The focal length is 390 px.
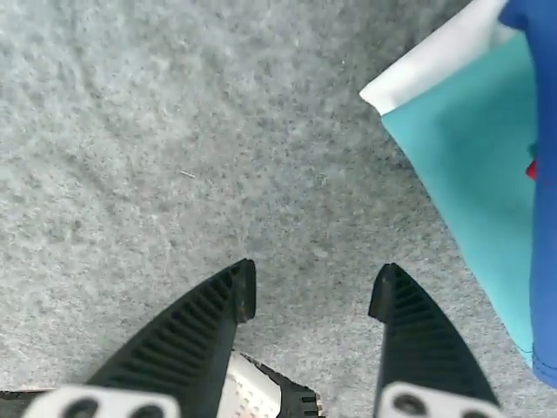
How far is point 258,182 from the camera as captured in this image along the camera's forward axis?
0.629ft

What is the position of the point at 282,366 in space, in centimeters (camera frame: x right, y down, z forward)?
(0.5, 10.8, 26.6)

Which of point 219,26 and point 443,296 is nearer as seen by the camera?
point 219,26

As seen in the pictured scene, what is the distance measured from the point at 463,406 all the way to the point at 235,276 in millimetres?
72

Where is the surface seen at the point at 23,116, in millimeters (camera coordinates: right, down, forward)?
(-117, -42, 185)

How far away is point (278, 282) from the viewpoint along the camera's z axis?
22.6 centimetres

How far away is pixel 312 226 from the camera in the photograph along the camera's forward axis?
0.203m

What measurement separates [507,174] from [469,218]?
21 mm

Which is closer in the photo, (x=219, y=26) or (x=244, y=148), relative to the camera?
(x=219, y=26)

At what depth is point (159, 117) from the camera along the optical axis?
17.8cm

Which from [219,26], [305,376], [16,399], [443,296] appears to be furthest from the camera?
[16,399]

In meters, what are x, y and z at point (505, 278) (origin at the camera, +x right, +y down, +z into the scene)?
(0.095, 0.030, 0.164)

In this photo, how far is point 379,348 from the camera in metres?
0.248

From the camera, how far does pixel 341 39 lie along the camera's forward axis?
0.154 meters

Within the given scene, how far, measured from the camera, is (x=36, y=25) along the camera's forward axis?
6.38 inches

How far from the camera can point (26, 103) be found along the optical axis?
0.181 m

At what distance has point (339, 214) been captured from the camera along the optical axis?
0.647ft

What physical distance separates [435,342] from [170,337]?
0.203ft

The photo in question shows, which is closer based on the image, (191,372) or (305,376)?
(191,372)

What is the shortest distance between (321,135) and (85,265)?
0.519 ft

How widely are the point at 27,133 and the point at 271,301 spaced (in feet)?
0.507

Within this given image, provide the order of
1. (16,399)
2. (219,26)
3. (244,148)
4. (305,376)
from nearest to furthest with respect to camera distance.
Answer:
(219,26)
(244,148)
(305,376)
(16,399)

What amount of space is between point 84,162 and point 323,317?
15.7cm
